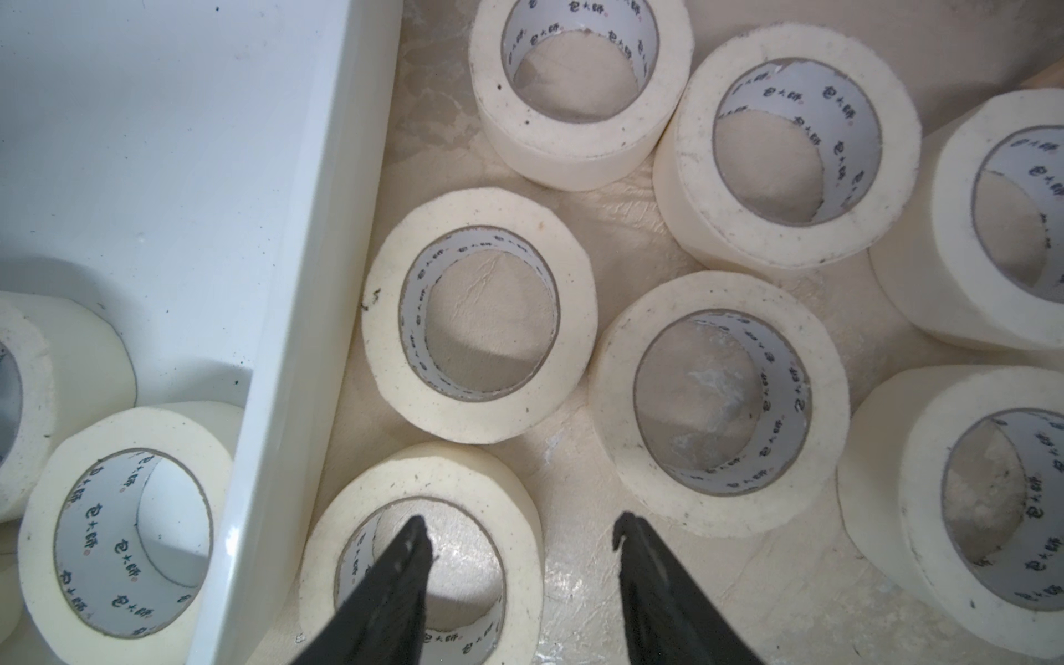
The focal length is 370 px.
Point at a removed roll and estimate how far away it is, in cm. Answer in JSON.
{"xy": [807, 75], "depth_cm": 19.3}
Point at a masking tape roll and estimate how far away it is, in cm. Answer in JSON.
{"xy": [944, 580], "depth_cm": 16.3}
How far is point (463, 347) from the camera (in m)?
0.219
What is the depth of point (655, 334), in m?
0.179
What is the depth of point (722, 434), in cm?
20.8
